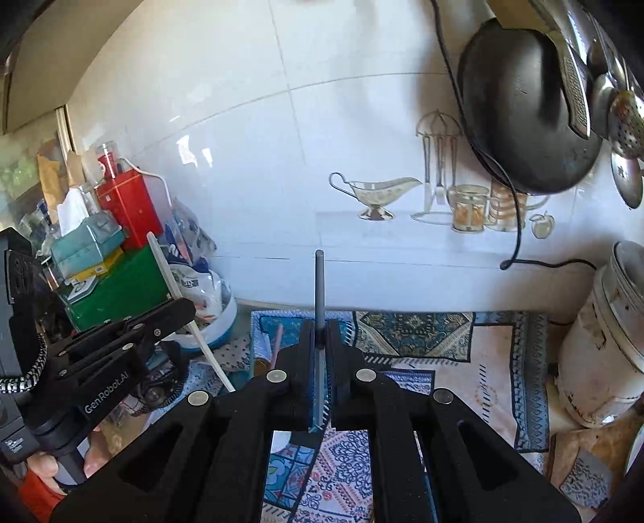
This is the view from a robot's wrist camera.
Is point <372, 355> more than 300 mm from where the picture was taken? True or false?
True.
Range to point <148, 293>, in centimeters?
Looks like 49.8 cm.
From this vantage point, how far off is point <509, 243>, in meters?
0.302 m or so.
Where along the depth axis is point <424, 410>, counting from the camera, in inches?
Looks like 2.4 in.
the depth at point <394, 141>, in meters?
Its depth is about 0.288 m.
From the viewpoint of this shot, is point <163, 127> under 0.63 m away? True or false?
True.
